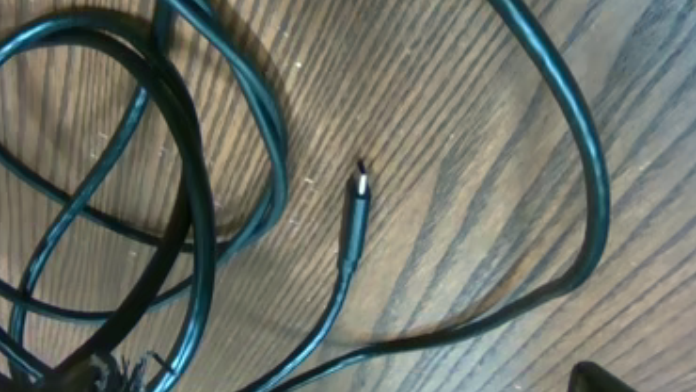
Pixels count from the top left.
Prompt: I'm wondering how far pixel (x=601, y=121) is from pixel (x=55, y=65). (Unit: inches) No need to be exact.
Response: Looks like 6 inches.

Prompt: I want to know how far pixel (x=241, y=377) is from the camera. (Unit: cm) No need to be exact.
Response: The camera is 31 centimeters from pixel (x=241, y=377).

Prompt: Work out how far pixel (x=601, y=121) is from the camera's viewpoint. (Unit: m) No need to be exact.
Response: It's 0.15 meters away.

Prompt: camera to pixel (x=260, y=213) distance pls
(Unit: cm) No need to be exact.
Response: Somewhere near 20 centimeters.

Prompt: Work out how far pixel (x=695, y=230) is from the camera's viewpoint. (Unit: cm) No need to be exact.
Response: Approximately 16 centimeters.

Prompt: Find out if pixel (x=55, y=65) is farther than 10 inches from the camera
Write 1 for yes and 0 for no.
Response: 0

